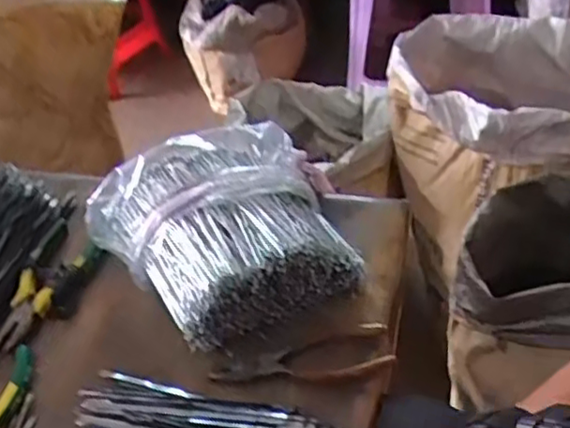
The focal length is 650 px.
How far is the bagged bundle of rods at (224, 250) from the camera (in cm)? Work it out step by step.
Edge pixels: (93, 244), (292, 144)
True span ≈ 21.3 cm
Apparent span = √((292 - 93)² + (244 - 144)²) = 223 px
Distance from the camera = focal length × true span / apparent span = 650 × 21.3 / 223 = 62.1 cm
